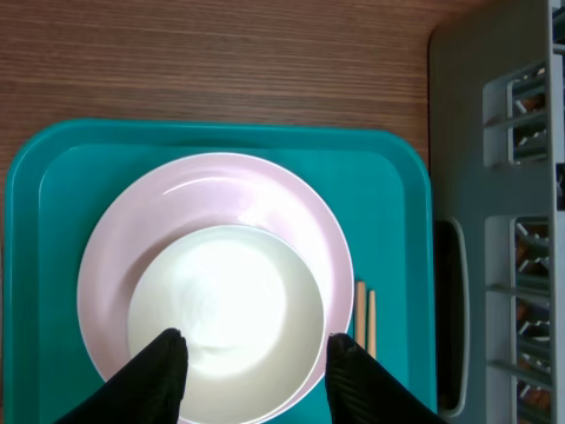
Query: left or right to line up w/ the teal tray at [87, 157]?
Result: left
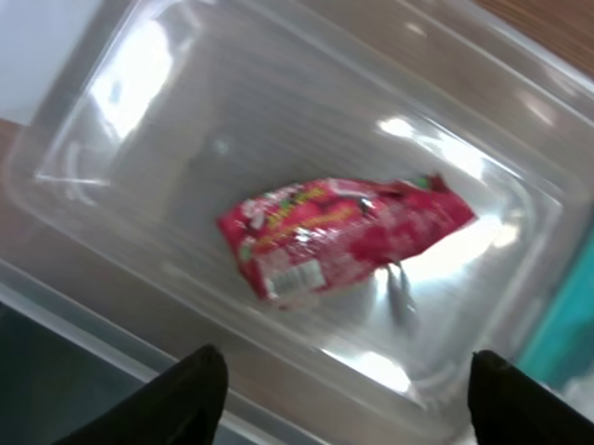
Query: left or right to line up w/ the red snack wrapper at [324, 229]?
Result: left
